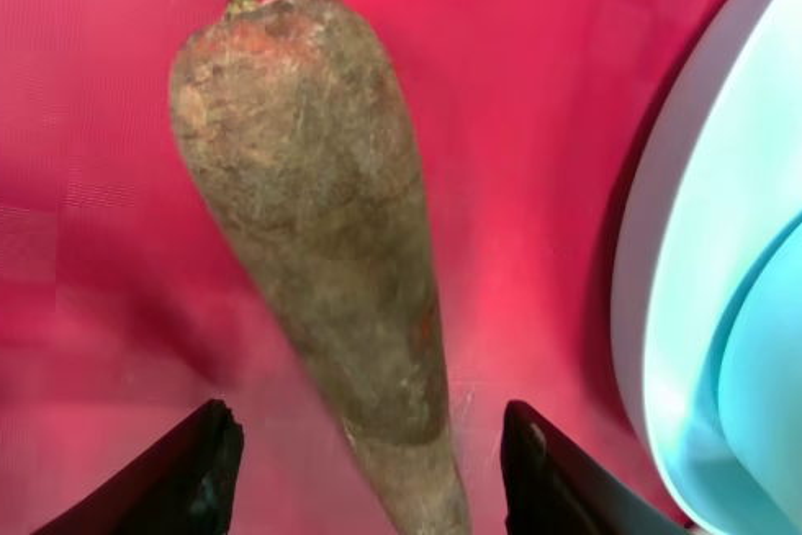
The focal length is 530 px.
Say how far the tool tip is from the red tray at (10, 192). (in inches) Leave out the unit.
3
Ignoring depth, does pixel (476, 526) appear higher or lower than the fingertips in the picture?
lower
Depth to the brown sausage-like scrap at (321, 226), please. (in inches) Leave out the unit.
3
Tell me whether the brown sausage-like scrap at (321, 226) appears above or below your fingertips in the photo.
above
